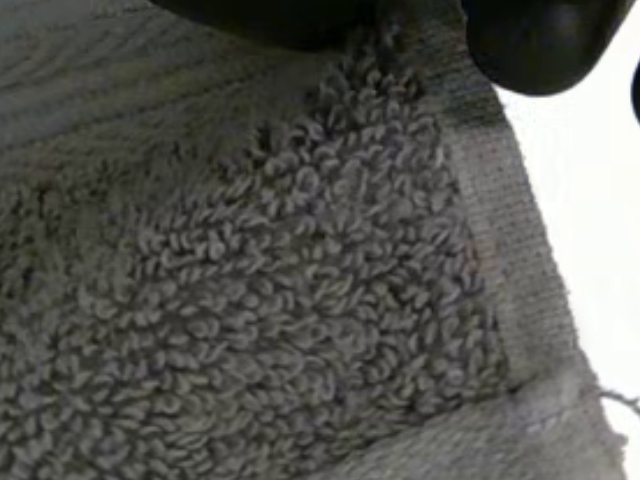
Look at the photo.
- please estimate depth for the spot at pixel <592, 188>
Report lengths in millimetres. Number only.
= 369
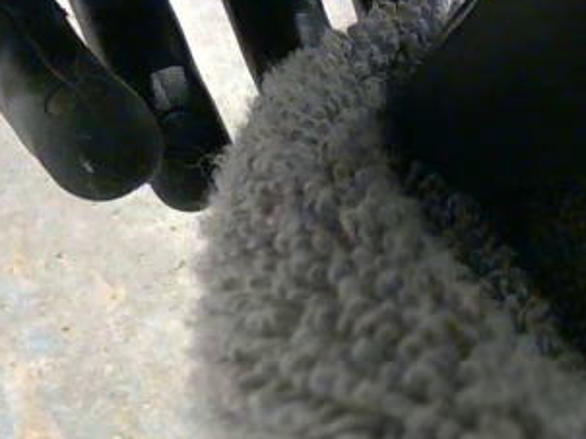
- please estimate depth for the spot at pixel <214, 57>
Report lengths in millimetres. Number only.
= 705
